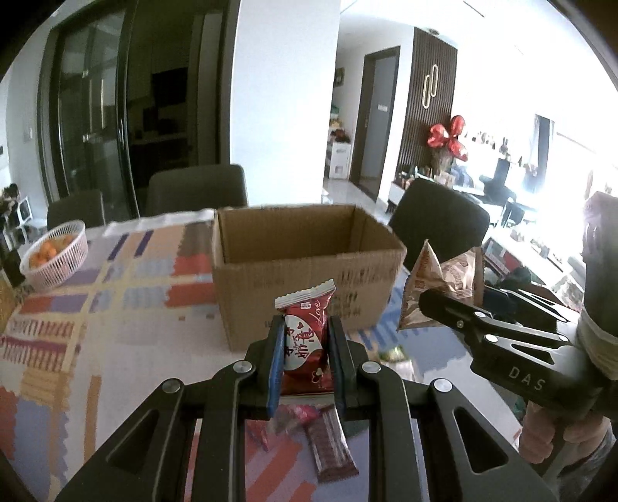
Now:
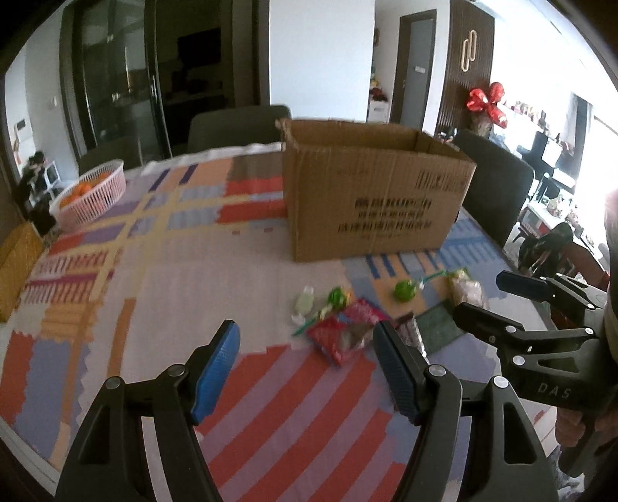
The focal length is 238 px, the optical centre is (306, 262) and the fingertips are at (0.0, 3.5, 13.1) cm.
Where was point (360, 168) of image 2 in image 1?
[277, 279]
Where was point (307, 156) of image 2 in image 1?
[225, 273]
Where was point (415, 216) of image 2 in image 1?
[341, 307]
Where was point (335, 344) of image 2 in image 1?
[262, 431]
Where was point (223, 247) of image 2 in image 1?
[171, 333]
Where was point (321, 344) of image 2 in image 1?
[252, 431]
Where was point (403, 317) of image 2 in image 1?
[325, 408]
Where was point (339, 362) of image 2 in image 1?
[266, 445]
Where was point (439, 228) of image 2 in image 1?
[370, 311]
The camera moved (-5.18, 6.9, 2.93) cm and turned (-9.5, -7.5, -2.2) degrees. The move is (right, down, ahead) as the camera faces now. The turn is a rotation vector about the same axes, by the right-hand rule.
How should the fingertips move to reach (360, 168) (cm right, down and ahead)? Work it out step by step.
Match in image 1: (277, 279)
Lens distortion: too large to triangulate
Depth ~ 21.8 cm
Right of the camera ~ 5.4 cm
Down from the camera ~ -9.3 cm
Offset = (right, down, depth) - fingertips = (5.4, -9.3, 21.8) - (0.0, 3.5, 13.1) = (5.4, -12.8, 8.7) cm
Between the fingers? no
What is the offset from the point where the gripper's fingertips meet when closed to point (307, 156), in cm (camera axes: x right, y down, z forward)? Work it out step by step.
Match in image 1: (225, 273)
Lens distortion: too large to triangulate
Depth ~ 20.4 cm
Right of the camera ~ 0.1 cm
Down from the camera ~ -9.7 cm
Offset = (right, down, depth) - fingertips = (0.1, -9.7, 20.4) - (0.0, 3.5, 13.1) = (0.1, -13.2, 7.3) cm
Between the fingers? no
